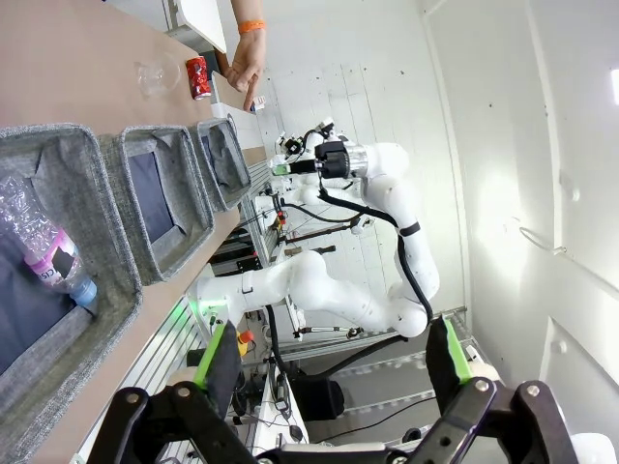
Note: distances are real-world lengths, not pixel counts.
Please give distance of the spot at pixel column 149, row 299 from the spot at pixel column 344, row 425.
3.04 m

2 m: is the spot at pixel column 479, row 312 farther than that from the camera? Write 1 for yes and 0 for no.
1

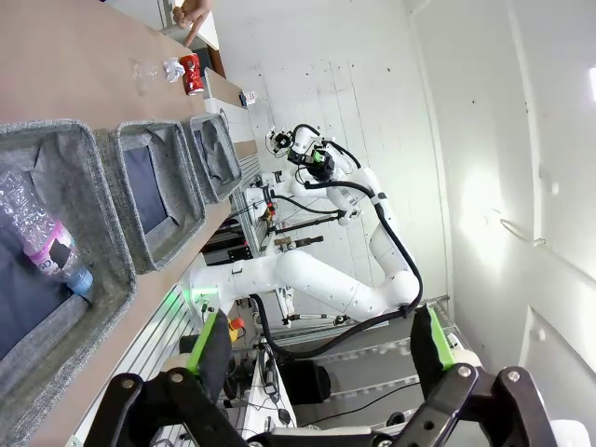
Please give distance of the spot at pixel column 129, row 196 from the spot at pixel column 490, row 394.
0.44 m

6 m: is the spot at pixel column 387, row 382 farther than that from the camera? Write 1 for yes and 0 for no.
0

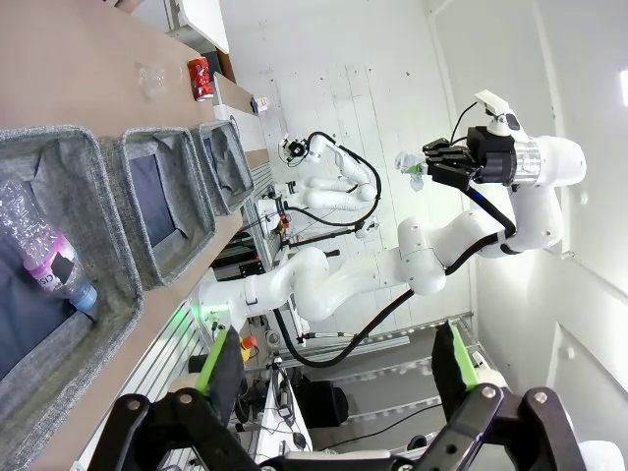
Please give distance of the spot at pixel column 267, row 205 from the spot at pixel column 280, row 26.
2.25 m

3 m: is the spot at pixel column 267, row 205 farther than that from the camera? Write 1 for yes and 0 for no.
0

